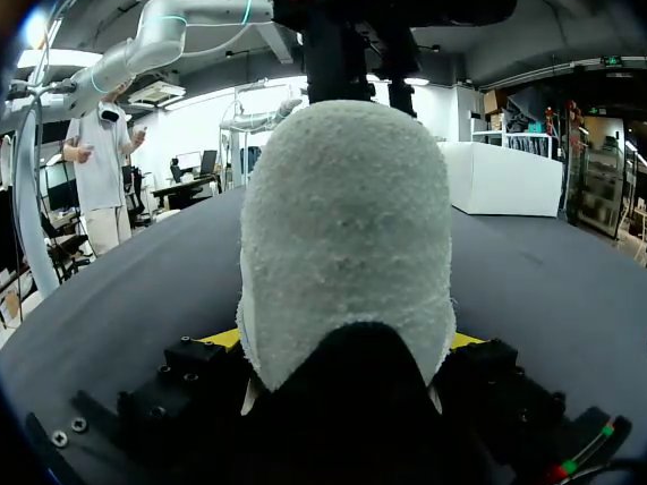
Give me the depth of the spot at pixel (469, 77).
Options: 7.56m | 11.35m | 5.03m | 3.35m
3.35m
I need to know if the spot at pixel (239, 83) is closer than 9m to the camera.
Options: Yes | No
Yes
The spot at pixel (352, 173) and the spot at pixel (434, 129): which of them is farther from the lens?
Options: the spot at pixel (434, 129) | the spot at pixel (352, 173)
the spot at pixel (434, 129)
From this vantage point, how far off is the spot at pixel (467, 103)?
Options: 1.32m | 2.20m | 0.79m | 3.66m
3.66m
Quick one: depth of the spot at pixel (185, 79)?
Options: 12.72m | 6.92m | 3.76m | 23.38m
3.76m
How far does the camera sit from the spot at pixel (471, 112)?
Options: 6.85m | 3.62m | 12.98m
3.62m
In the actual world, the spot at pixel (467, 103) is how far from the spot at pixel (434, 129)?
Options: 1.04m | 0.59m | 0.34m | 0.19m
1.04m
